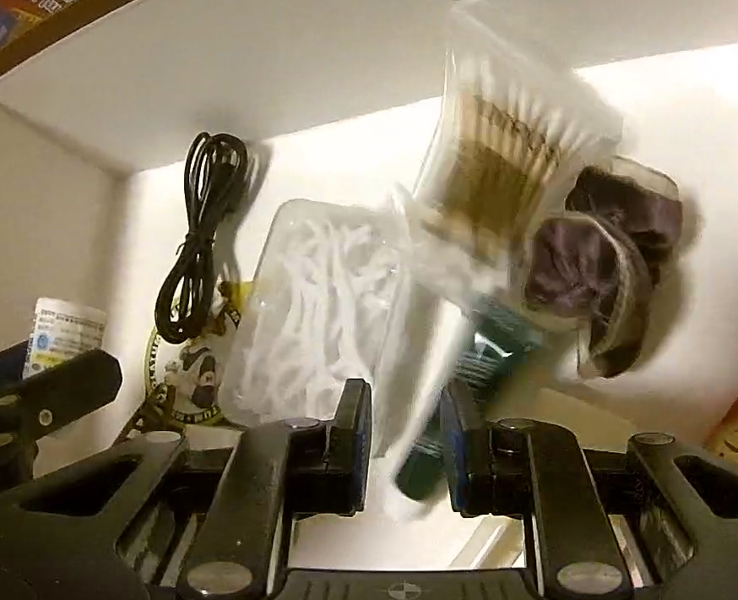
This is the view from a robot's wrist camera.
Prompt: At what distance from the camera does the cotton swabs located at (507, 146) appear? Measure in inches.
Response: Roughly 6.9 in from the viewpoint.

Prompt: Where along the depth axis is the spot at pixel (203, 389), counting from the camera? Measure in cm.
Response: Depth: 26.2 cm.

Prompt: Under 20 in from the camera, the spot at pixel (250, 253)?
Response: Yes.

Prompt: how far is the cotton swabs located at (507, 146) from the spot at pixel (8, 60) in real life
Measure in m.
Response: They're about 0.213 m apart.

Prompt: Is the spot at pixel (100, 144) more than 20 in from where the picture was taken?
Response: No.

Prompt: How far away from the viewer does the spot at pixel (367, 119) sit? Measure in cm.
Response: About 26.3 cm from the camera.

